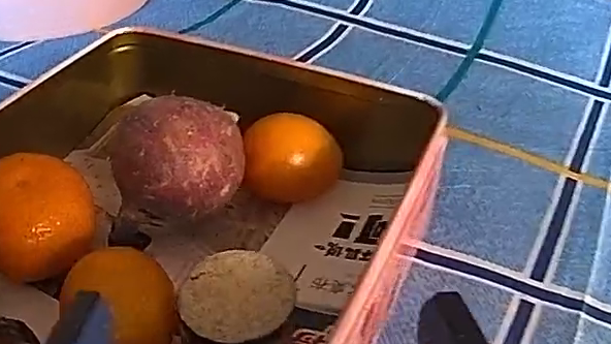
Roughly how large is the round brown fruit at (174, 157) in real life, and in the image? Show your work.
Real span ≈ 4.6 cm
Opposite edges: (110, 157), (244, 157)
Span in the image = 244 - 110 = 134 px
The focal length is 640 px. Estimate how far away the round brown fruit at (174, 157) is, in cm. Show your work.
Depth = focal length · real span / span in the image = 640 · 4.6 / 134 = 22.0 cm
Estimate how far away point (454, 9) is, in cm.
36.7
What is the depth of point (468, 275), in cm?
21.5
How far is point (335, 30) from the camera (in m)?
0.372
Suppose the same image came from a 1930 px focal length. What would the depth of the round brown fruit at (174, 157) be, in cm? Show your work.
Depth = focal length · real span / span in the image = 1930 · 4.6 / 134 = 66.3 cm
